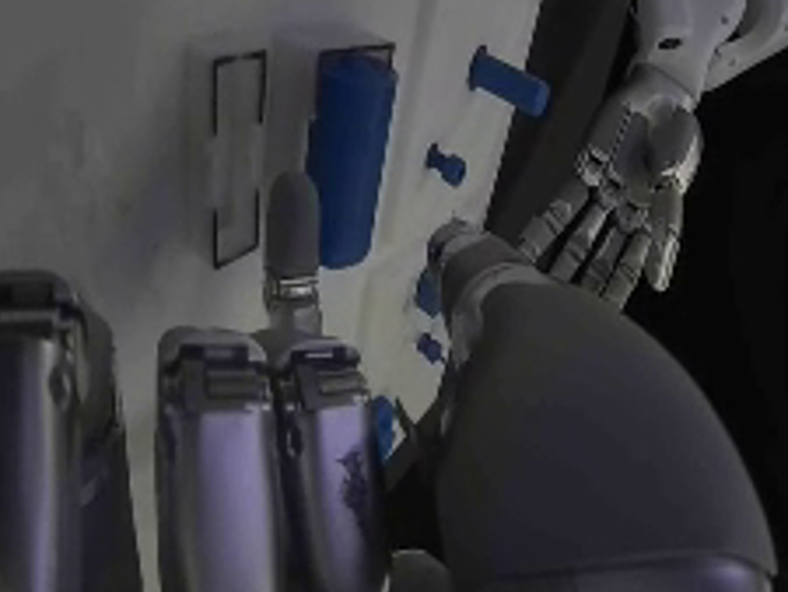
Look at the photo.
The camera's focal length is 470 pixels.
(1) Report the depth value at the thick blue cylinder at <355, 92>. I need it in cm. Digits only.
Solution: 15.6
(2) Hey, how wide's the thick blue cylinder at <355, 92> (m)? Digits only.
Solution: 0.027
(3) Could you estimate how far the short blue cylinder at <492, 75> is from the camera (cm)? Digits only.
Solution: 25.4
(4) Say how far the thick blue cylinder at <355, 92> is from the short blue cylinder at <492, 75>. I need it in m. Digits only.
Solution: 0.126
